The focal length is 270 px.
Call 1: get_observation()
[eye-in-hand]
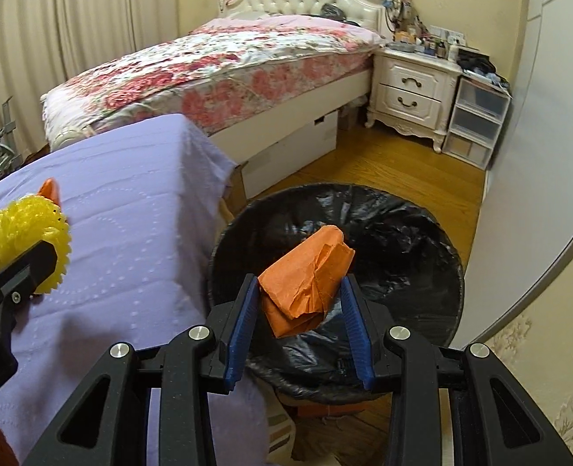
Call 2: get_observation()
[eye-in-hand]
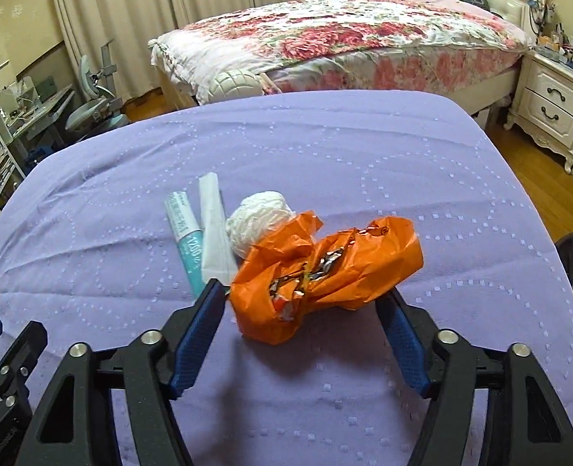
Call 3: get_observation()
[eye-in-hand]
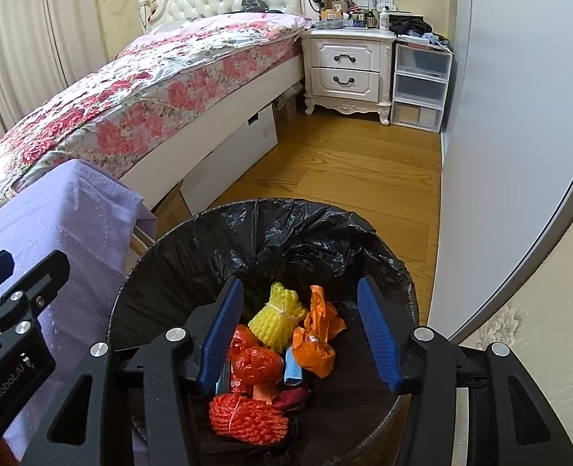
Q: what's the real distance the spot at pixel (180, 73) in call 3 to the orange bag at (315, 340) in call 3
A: 85.3 centimetres.
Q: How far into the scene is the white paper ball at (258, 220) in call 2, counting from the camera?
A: 13.2 centimetres.
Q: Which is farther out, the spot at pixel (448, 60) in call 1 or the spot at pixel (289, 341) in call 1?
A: The spot at pixel (448, 60) in call 1.
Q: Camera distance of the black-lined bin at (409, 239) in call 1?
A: 30.9 centimetres.
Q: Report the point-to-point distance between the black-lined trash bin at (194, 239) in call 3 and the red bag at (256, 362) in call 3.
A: 14.4 centimetres.
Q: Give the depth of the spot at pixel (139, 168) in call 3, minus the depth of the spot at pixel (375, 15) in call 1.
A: -65.8 centimetres.
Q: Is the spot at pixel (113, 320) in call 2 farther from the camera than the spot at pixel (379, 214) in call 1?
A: No.
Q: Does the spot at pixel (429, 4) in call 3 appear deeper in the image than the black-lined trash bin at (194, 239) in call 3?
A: Yes.
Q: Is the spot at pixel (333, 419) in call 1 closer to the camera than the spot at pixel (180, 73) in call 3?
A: Yes.
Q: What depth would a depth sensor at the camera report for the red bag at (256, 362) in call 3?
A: 24.4 centimetres.
